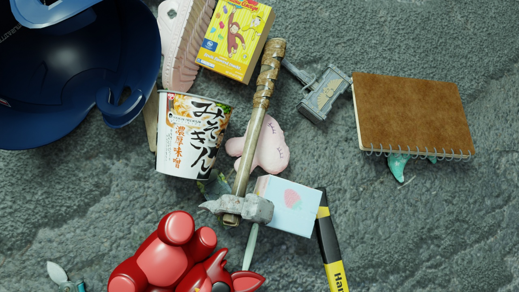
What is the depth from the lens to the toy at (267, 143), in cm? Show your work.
Edges: (234, 168), (284, 135)
Physical size across the line of sight ≈ 10.4 cm
Size in pixels = sqrt((284 - 234)^2 + (168 - 135)^2) = 60 px
Focal length ≈ 370 px
Distance = focal length * physical size / size in pixels = 370 * 10.4 / 60 = 64.1 cm
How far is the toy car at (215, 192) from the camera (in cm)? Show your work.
Edges: (203, 180), (232, 228)
Physical size across the line of sight ≈ 9.5 cm
Size in pixels = sqrt((232 - 203)^2 + (228 - 180)^2) = 56 px
Distance = focal length * physical size / size in pixels = 370 * 9.5 / 56 = 62.8 cm
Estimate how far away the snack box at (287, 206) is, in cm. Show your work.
Edges: (253, 191), (317, 211)
Physical size across the line of sight ≈ 11.1 cm
Size in pixels = sqrt((317 - 253)^2 + (211 - 191)^2) = 67 px
Distance = focal length * physical size / size in pixels = 370 * 11.1 / 67 = 61.3 cm
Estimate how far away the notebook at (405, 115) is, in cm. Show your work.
Edges: (354, 112), (468, 123)
Physical size across the line of sight ≈ 21.3 cm
Size in pixels = sqrt((468 - 354)^2 + (123 - 112)^2) = 115 px
Distance = focal length * physical size / size in pixels = 370 * 21.3 / 115 = 68.5 cm
